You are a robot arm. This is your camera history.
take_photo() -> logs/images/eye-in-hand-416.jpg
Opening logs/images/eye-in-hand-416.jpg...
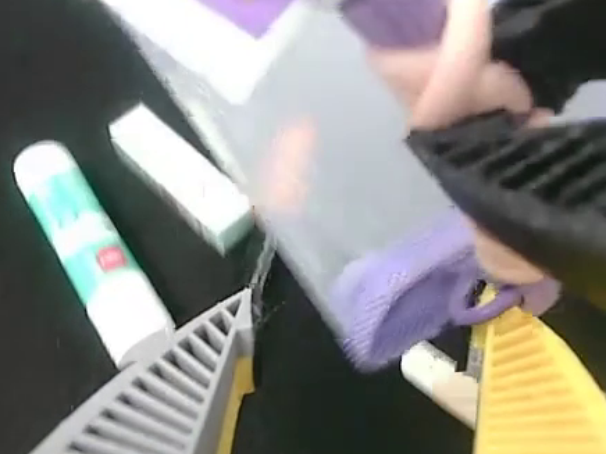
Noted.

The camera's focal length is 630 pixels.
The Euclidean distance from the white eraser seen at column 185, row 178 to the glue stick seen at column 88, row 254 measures 4.1 cm.
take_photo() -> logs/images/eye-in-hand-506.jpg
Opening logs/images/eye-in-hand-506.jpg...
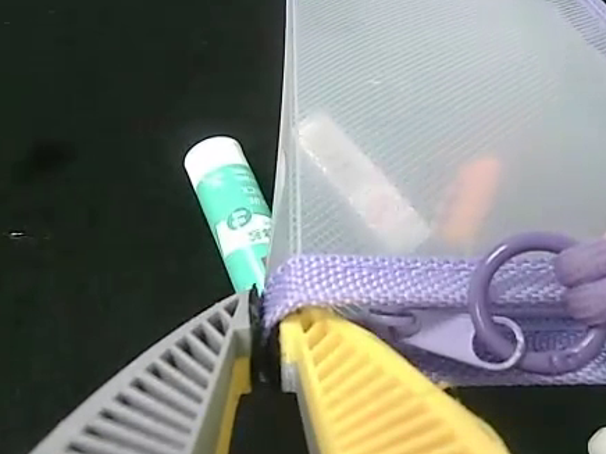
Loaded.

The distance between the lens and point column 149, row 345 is 19.4 cm.
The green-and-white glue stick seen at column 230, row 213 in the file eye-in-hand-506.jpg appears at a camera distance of 19.2 cm.
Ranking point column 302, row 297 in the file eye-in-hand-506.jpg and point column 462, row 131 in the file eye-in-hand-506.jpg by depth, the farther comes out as point column 462, row 131 in the file eye-in-hand-506.jpg.
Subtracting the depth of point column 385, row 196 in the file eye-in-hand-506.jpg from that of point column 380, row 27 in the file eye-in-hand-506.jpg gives 4.6 cm.
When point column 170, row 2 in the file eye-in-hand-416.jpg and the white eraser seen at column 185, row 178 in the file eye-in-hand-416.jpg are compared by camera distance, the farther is the white eraser seen at column 185, row 178 in the file eye-in-hand-416.jpg.
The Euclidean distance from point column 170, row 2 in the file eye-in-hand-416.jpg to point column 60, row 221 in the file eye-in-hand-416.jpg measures 14.5 cm.
